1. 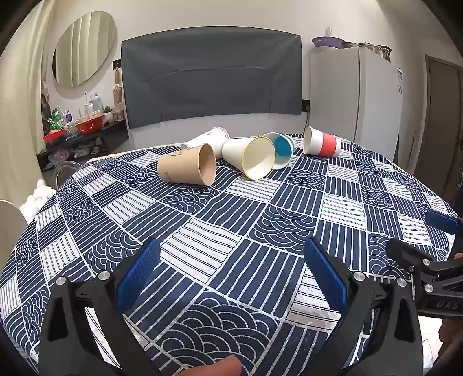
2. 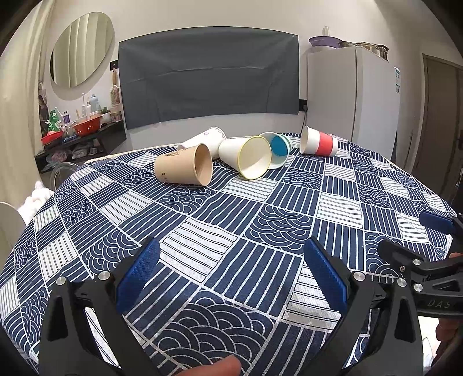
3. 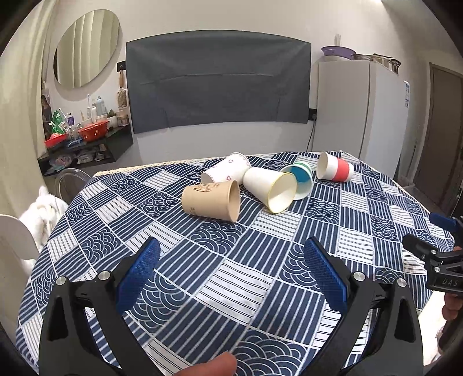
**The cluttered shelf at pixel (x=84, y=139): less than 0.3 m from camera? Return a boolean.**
false

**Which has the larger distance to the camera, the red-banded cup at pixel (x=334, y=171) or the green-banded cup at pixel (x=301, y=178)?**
the red-banded cup

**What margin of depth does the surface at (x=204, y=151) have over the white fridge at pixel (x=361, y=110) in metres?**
about 0.429 m

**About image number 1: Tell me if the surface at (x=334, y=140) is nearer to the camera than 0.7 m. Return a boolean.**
true

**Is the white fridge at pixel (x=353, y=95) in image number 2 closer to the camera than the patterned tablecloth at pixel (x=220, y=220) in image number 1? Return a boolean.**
false

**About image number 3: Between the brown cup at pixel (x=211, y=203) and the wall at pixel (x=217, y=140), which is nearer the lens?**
the brown cup

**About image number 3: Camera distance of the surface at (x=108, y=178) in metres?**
about 0.444 m

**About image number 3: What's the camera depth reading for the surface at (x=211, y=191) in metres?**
about 0.273 m

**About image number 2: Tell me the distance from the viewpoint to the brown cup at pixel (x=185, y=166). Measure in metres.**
about 0.258 m

